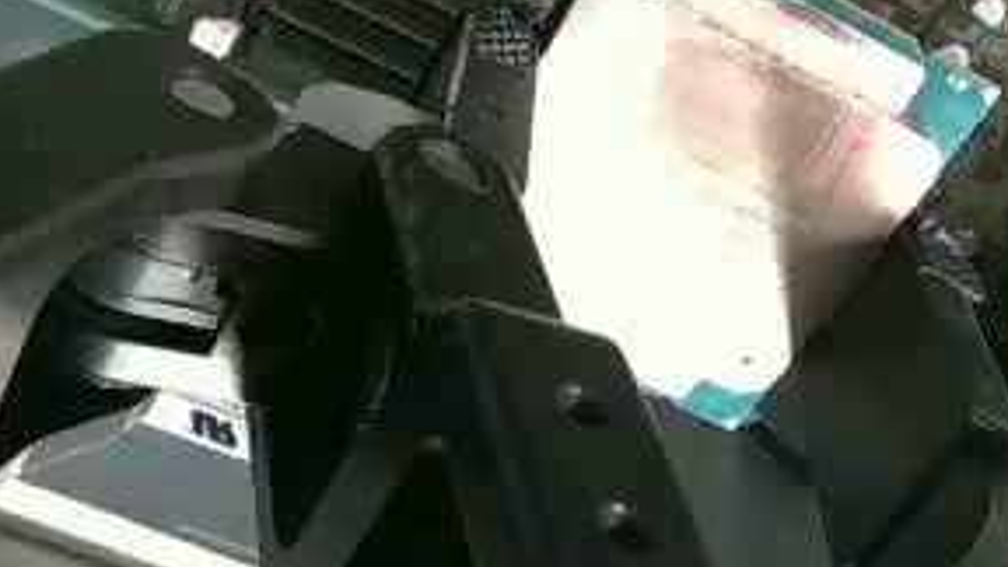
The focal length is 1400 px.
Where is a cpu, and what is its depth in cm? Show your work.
Location: (719, 176)
Edges: (536, 78), (860, 259)
Span in the image = √((860 − 536)² + (259 − 78)²) = 371 px
True span ≈ 3.9 cm
Depth = focal length × true span ÷ span in the image = 1400 × 3.9 ÷ 371 = 14.7 cm
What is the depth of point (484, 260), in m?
0.10
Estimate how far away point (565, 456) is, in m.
0.08
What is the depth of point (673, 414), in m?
0.32
